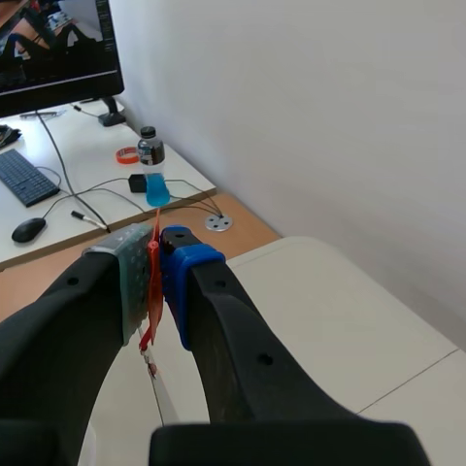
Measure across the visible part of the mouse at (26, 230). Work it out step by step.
True span ~ 8.8 cm
Edge pixels: (16, 241), (40, 218)
Apparent span = sqrt((40 - 16)**2 + (241 - 218)**2) = 33 px
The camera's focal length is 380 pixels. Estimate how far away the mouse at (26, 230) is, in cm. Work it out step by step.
Distance from the camera = focal length * true span / apparent span = 380 * 8.8 / 33 = 101.3 cm
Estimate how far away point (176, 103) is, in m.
1.232
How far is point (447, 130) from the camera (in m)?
0.506
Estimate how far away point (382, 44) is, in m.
0.544
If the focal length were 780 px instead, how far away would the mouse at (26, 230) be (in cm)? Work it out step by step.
Distance from the camera = focal length * true span / apparent span = 780 * 8.8 / 33 = 208.0 cm
